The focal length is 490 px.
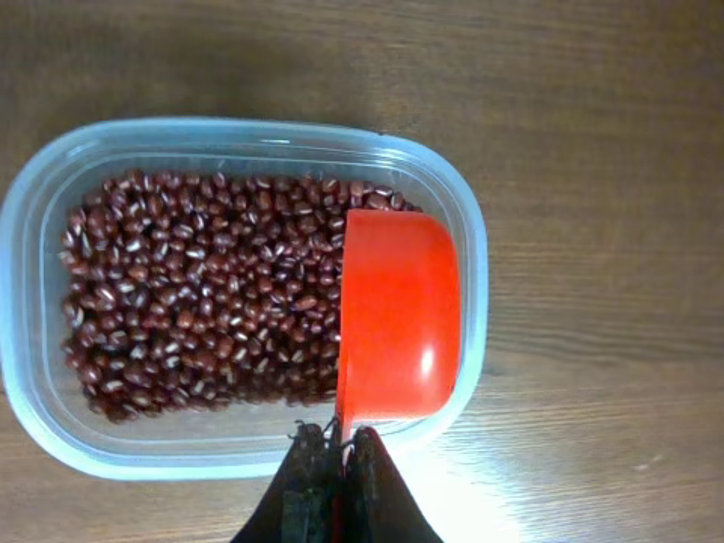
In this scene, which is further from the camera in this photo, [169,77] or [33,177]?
[169,77]

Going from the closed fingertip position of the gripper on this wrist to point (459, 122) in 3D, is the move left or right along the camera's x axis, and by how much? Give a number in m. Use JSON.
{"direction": "right", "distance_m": 0.054}

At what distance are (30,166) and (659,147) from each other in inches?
12.39

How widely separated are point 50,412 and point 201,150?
0.096m

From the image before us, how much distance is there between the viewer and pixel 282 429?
7.66 inches

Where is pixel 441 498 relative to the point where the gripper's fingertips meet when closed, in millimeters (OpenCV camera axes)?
(46, 88, 170)

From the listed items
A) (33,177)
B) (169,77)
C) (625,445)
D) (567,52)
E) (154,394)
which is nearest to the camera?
(33,177)

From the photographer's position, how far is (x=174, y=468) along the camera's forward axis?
6.24 inches

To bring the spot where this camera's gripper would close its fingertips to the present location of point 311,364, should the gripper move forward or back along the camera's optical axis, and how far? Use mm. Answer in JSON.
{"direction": "forward", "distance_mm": 106}

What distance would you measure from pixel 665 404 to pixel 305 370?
23.4cm

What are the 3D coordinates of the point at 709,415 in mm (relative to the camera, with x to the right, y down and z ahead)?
(217, 90, 311)

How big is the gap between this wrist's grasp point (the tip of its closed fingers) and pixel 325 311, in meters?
0.109

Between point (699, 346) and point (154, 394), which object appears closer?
point (154, 394)

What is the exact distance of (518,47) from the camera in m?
0.265

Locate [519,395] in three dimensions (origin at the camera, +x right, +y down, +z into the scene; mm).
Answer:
(87, 69, 274)

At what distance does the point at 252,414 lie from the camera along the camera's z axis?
19.4 cm

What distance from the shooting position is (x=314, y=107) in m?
0.238

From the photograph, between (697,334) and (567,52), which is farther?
(697,334)

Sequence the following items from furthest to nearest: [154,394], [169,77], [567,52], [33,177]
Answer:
[567,52], [169,77], [154,394], [33,177]

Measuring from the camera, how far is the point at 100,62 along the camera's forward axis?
21.2 centimetres

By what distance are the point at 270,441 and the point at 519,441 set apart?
161mm

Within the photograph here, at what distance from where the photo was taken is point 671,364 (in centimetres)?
30.1

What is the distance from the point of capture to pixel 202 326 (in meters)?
0.187

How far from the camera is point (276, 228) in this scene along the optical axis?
0.192 m

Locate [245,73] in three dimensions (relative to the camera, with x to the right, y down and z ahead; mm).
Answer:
(-55, -94, 229)

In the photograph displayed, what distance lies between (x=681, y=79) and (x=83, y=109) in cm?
32.6

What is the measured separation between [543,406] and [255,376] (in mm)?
170
